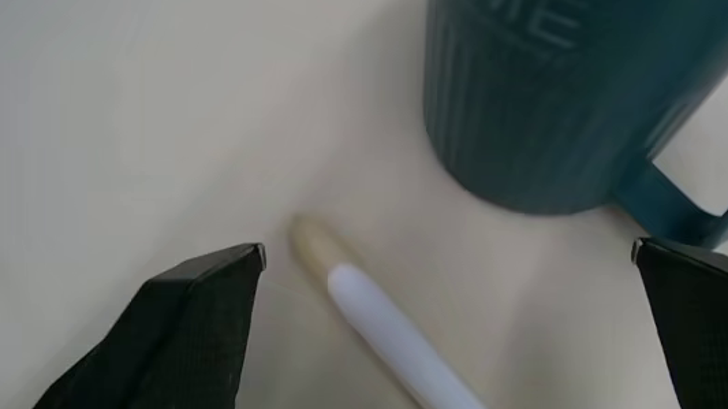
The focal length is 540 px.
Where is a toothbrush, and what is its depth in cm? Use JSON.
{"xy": [437, 390], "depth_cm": 13.1}
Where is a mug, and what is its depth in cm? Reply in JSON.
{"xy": [600, 62], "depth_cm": 9.8}
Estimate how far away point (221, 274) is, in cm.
8.0
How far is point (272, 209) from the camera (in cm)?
15.2
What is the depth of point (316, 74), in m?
0.176
